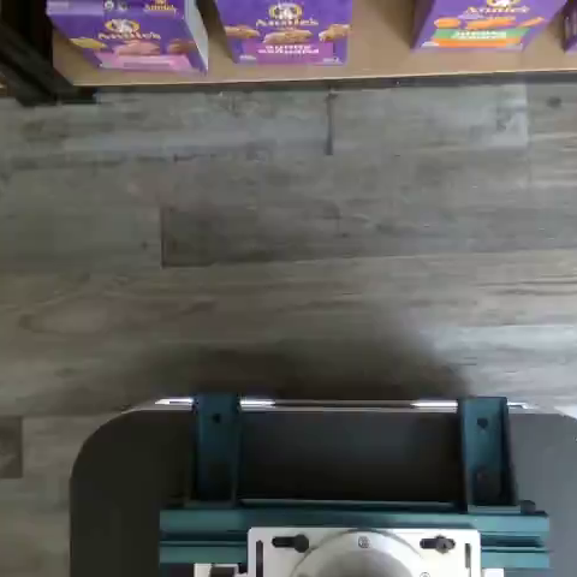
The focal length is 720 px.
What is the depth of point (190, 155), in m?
0.995
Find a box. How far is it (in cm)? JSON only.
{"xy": [307, 30], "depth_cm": 80.0}
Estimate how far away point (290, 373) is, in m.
0.986
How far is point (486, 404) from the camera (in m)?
0.637
